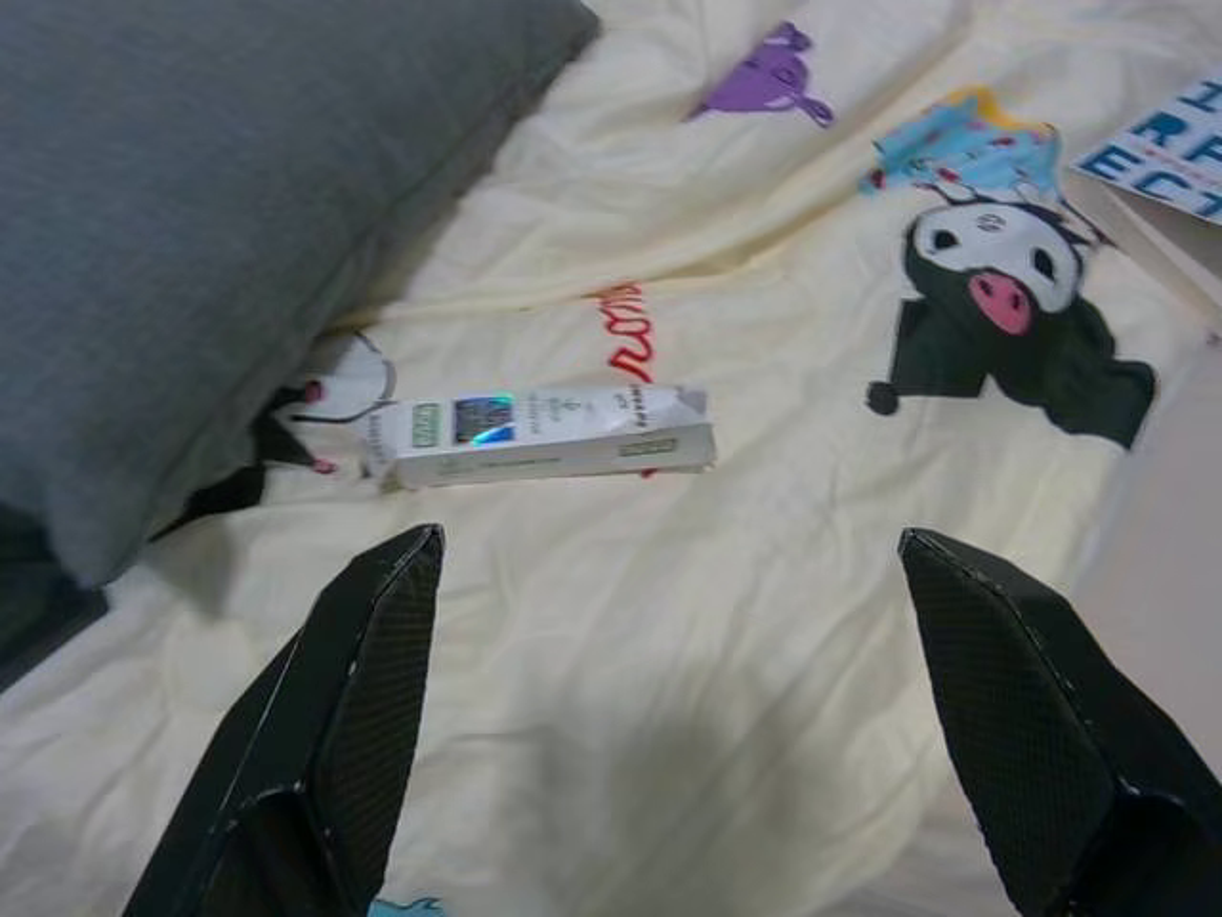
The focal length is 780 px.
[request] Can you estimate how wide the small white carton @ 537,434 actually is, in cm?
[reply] Approximately 3.7 centimeters.
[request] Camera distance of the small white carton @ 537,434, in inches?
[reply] About 12.3 inches.
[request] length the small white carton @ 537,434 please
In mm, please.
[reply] About 143 millimeters, I think.
